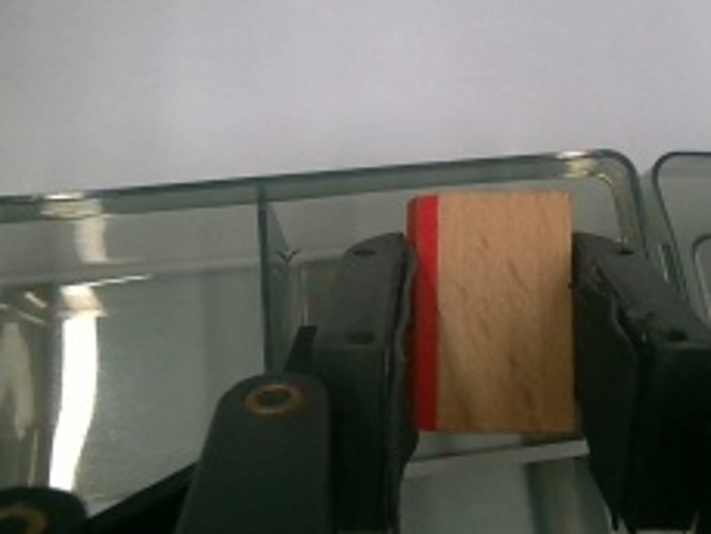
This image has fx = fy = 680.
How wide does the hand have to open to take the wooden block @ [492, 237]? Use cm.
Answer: 1.9 cm
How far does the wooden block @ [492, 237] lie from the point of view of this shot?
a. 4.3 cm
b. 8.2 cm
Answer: b
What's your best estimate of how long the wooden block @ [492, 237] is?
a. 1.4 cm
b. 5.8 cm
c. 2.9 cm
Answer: c
